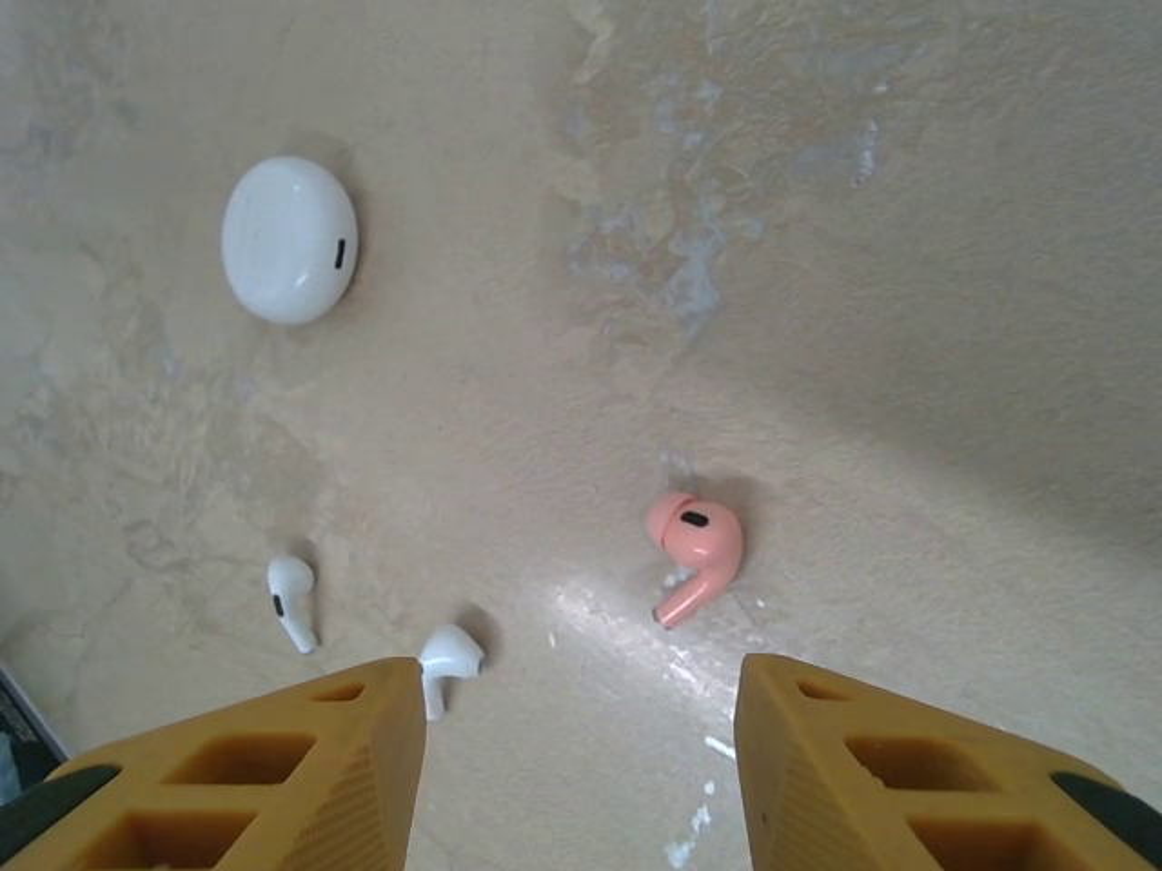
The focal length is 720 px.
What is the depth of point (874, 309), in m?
0.14
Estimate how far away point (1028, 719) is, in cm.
12.9
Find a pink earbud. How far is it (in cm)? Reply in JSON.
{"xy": [699, 534], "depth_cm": 14.7}
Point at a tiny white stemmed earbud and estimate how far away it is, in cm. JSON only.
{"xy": [287, 576], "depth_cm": 22.9}
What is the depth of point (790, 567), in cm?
15.1
